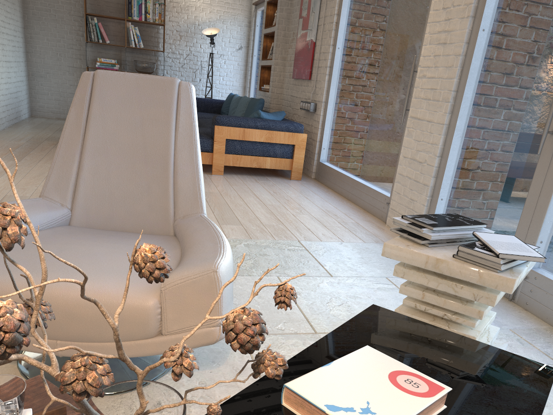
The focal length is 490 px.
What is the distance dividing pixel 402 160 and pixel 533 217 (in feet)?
4.90

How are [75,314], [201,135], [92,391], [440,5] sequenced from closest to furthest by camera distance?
[92,391], [75,314], [440,5], [201,135]

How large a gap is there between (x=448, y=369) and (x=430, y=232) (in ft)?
2.41

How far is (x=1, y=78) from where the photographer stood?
7.37m

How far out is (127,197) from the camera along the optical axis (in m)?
2.02

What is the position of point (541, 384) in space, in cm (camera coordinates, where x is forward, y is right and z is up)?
(130, 73, -48)

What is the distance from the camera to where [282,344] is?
205 cm

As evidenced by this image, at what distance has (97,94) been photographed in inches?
81.4

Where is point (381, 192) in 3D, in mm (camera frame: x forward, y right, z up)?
(4568, 952, 128)

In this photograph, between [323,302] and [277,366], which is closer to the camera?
[277,366]

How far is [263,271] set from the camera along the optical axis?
290 cm

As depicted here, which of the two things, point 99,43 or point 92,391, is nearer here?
point 92,391

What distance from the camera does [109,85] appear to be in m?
2.08

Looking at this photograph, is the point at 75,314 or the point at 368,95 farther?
the point at 368,95

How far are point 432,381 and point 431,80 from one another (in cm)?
313

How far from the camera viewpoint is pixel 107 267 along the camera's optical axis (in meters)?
1.54

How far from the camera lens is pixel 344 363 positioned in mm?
1184

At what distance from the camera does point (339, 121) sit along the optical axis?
577 cm

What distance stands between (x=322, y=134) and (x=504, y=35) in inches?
115

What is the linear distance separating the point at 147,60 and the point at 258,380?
369 inches

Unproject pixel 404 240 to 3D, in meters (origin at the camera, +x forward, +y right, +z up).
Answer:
(2.01, 0.52, -0.13)

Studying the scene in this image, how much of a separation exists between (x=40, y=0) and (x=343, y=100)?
624cm

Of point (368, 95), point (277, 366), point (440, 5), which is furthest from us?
point (368, 95)
